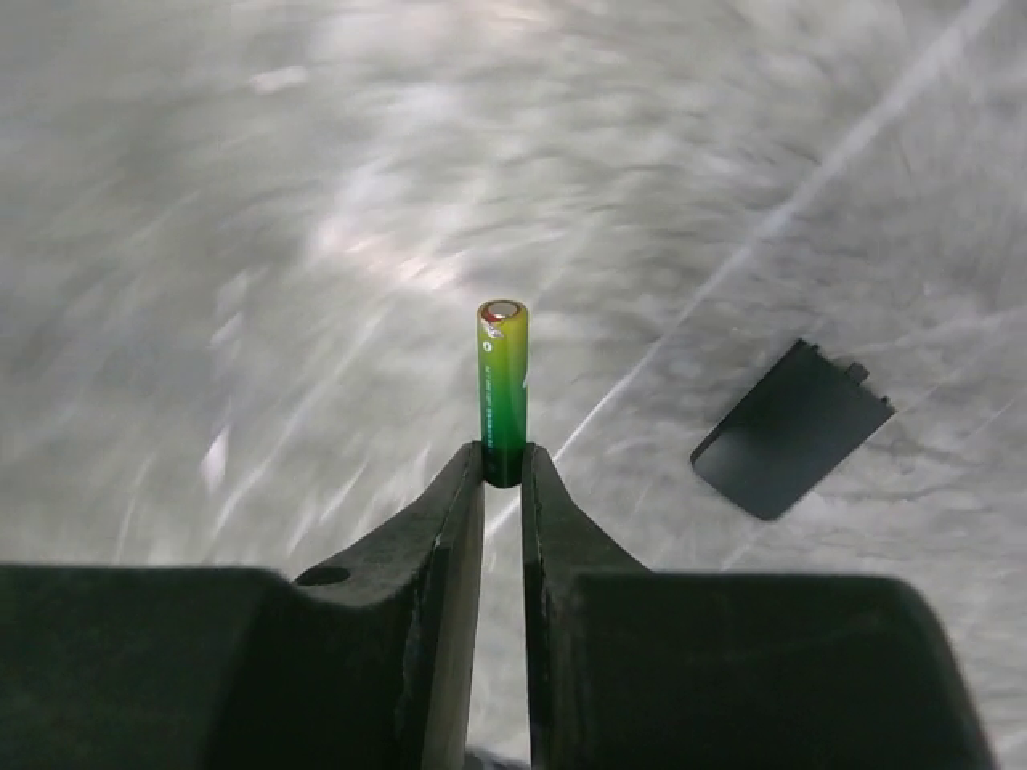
The small black cover width in centimeters? A rough figure will do. Tell me briefly.
Answer: 4 centimetres or so.
Report the longest visible dimension of the small black cover. Use centimeters. A rough figure will do. Tell me briefly.
Answer: I make the small black cover about 6 centimetres.
When you look at this picture and think about how far things are from the camera, which would you say is nearer, the small black cover or the green battery? Tell me briefly.
Answer: The green battery is closer.
Could you work out the distance between the green battery at (501, 316) and the small black cover at (807, 413) in centimeters? A rough figure will do. Tell me briefly.
Answer: Somewhere around 12 centimetres.
